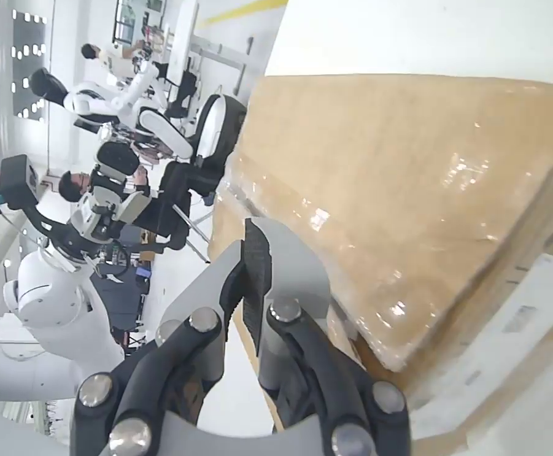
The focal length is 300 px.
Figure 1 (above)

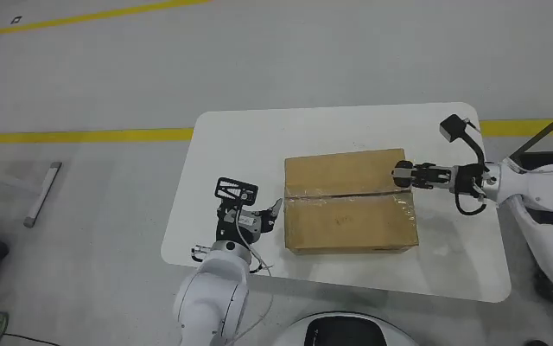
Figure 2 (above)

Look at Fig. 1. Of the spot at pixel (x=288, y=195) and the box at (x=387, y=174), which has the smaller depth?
box at (x=387, y=174)
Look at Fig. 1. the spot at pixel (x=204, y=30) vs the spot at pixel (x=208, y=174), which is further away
spot at pixel (x=204, y=30)
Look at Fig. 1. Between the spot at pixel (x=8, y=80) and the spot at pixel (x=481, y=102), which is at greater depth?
spot at pixel (x=8, y=80)
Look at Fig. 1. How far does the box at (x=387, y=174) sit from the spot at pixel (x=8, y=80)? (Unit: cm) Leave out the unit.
781.8
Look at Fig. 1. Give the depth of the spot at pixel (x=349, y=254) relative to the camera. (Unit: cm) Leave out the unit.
15.8
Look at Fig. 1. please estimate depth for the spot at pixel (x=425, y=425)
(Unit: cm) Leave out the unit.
16.2
